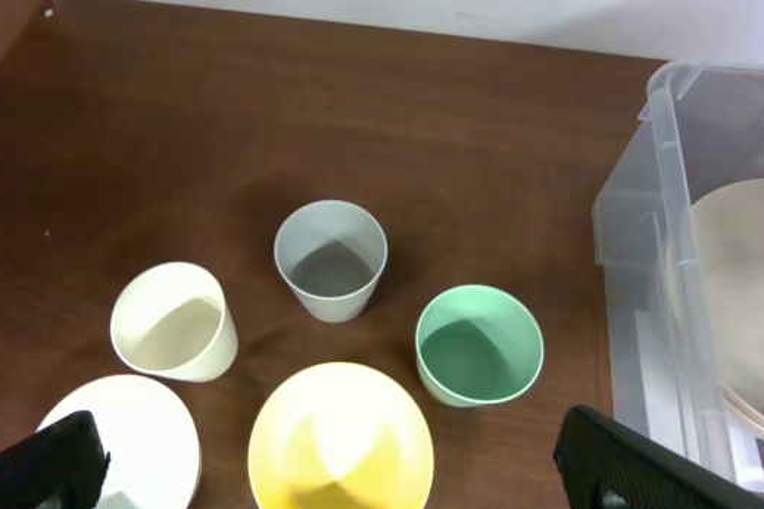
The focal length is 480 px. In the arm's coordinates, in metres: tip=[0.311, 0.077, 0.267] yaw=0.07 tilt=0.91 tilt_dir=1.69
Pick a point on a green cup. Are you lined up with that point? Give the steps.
Green cup: pixel (479, 339)
Spot straight below the gripper: (355, 481)
Gap right in the image ≈ 0.098 m
Gap up in the image ≈ 0.102 m
Image right, in the arm's axes = (cos(yaw), sin(yaw)) = (cos(0.07), sin(0.07)) = (0.998, 0.070)
Image up, in the arm's axes = (-sin(yaw), cos(yaw)) = (-0.070, 0.998)
Move = gap right × image right + gap up × image up = 0.098 × (0.998, 0.070) + 0.102 × (-0.070, 0.998) = (0.091, 0.109) m
Target = tip + move = (0.311, 0.077) + (0.091, 0.109) = (0.402, 0.186) m
Distance to move = √(0.091² + 0.109²) = 0.142 m
Lined up (within 0.02 m)? 0.142 ≥ 0.02, so no
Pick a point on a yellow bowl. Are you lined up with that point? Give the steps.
Yellow bowl: pixel (339, 442)
Spot straight below the gripper: (355, 481)
Gap right in the image ≈ -0.011 m
Gap up in the image ≈ 0.027 m
Image right, in the arm's axes = (cos(yaw), sin(yaw)) = (cos(0.07), sin(0.07)) = (0.998, 0.070)
Image up, in the arm's axes = (-sin(yaw), cos(yaw)) = (-0.070, 0.998)
Move = gap right × image right + gap up × image up = -0.011 × (0.998, 0.070) + 0.027 × (-0.070, 0.998) = (-0.013, 0.026) m
Target = tip + move = (0.311, 0.077) + (-0.013, 0.026) = (0.298, 0.103) m
Distance to move = √((-0.013)² + 0.026²) = 0.029 m
Lined up (within 0.02 m)? 0.029 ≥ 0.02, so no
